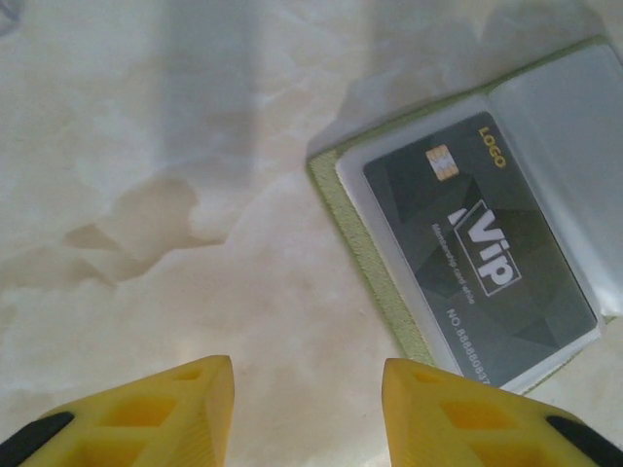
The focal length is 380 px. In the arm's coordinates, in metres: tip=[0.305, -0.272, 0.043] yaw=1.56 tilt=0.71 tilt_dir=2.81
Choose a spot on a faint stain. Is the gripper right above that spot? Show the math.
Faint stain: pixel (146, 229)
Going straight down, the gripper lands at: (284, 363)
Error right in the image ~ -0.044 m
Error up in the image ~ 0.041 m
Image right, in the arm's axes = (cos(yaw), sin(yaw)) = (cos(1.56), sin(1.56)) = (0.011, 1.000)
Image up, in the arm's axes = (-sin(yaw), cos(yaw)) = (-1.000, 0.011)
Move = error right * image right + error up * image up = -0.044 * (0.011, 1.000) + 0.041 * (-1.000, 0.011) = (-0.041, -0.044) m
Goal = tip + move = (0.305, -0.272) + (-0.041, -0.044) = (0.264, -0.316) m
Length of the move = sqrt((-0.041)**2 + (-0.044)**2) = 0.060 m
Lined up (within 0.02 m)? 0.060 >= 0.02, so no
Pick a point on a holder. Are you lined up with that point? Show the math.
Holder: pixel (574, 107)
Going straight down, the gripper lands at: (284, 363)
Error right in the image ~ 0.112 m
Error up in the image ~ 0.097 m
Image right, in the arm's axes = (cos(yaw), sin(yaw)) = (cos(1.56), sin(1.56)) = (0.011, 1.000)
Image up, in the arm's axes = (-sin(yaw), cos(yaw)) = (-1.000, 0.011)
Move = error right * image right + error up * image up = 0.112 * (0.011, 1.000) + 0.097 * (-1.000, 0.011) = (-0.096, 0.113) m
Goal = tip + move = (0.305, -0.272) + (-0.096, 0.113) = (0.209, -0.159) m
Length of the move = sqrt((-0.096)**2 + 0.113**2) = 0.148 m
Lined up (within 0.02 m)? 0.148 >= 0.02, so no
